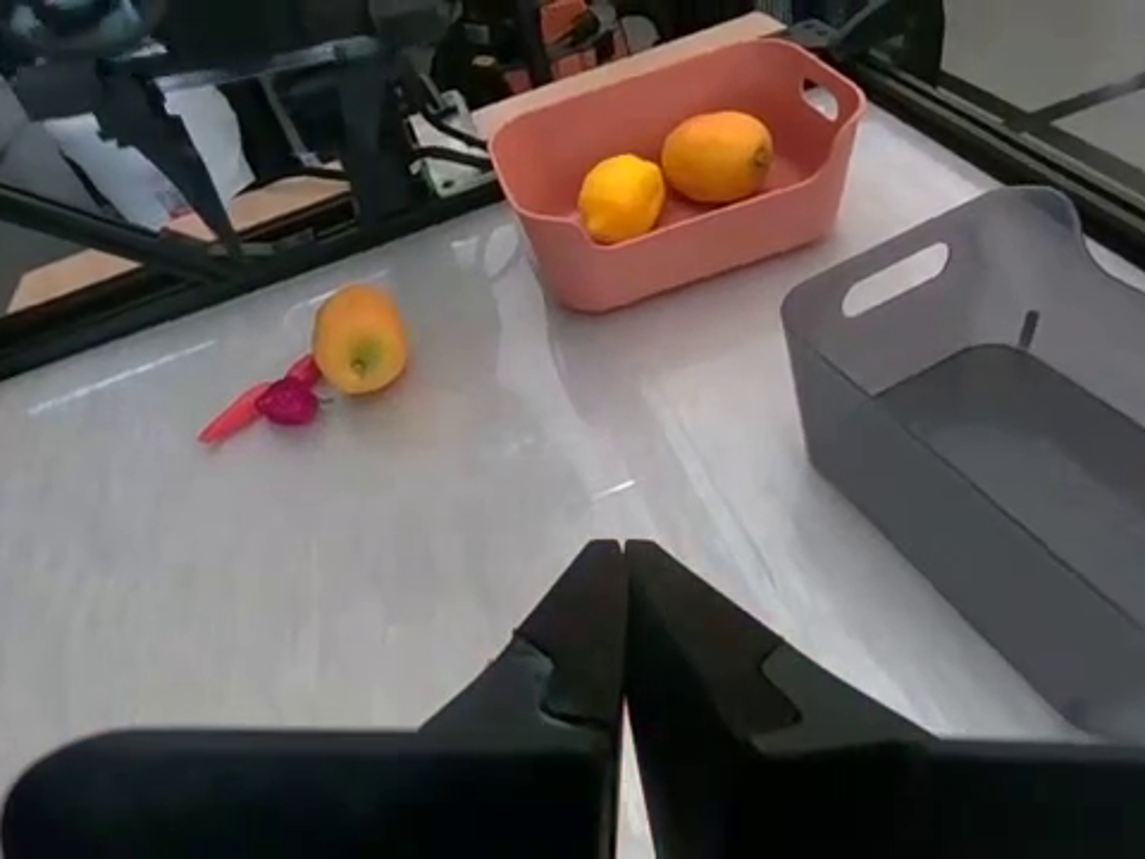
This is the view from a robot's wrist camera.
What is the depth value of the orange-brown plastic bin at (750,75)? Approximately 51.2 cm
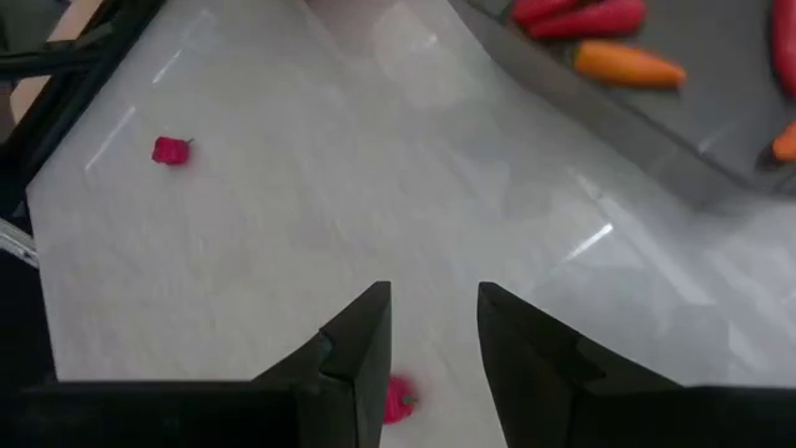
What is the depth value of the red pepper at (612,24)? Approximately 21.2 cm
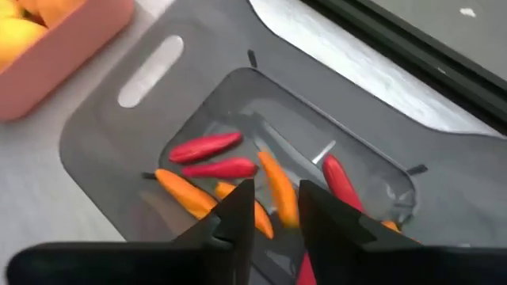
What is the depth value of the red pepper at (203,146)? Approximately 19.9 cm
